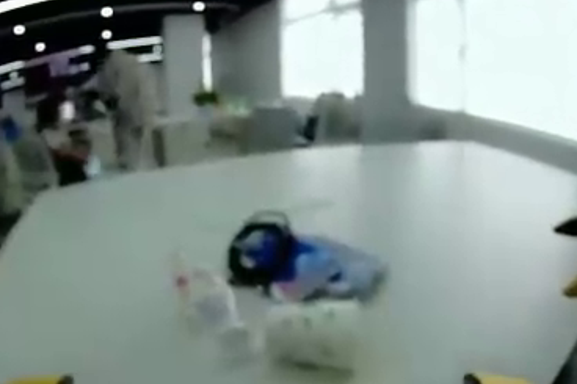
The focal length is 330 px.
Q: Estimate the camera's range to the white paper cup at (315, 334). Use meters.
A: Approximately 0.283 meters.
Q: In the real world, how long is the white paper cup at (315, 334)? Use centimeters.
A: Approximately 8.4 centimeters.
